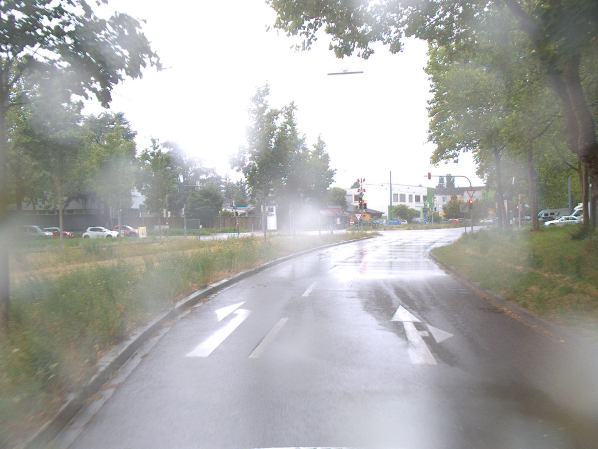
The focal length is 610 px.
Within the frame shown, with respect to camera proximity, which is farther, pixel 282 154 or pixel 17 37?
pixel 282 154

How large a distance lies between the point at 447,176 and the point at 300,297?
4587 cm

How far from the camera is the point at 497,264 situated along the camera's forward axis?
1777 centimetres

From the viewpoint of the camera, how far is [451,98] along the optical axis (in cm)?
3362

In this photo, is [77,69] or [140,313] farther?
[140,313]

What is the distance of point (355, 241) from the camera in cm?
4653

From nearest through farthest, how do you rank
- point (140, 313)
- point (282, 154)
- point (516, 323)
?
1. point (140, 313)
2. point (516, 323)
3. point (282, 154)

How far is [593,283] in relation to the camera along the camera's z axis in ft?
38.6

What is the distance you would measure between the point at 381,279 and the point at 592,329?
833cm

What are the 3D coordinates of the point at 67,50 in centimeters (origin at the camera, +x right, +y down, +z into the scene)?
(-242, -173, 642)

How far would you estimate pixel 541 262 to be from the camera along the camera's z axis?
15426mm

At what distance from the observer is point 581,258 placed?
580 inches

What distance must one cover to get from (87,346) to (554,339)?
239 inches

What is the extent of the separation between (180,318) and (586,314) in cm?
624

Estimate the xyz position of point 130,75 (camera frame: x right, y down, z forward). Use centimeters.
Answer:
(-178, -150, 647)

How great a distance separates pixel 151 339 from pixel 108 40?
3667mm

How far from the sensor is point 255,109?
84.9 ft

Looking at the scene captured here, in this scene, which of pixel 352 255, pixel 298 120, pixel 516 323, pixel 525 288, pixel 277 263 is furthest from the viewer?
pixel 352 255

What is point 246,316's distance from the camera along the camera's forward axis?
1033 centimetres

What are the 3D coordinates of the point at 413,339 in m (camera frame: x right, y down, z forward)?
(1.55, 1.48, 8.31)

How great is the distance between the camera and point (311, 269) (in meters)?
20.0

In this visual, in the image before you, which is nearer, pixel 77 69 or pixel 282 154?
pixel 77 69

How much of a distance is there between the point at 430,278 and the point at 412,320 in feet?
23.4
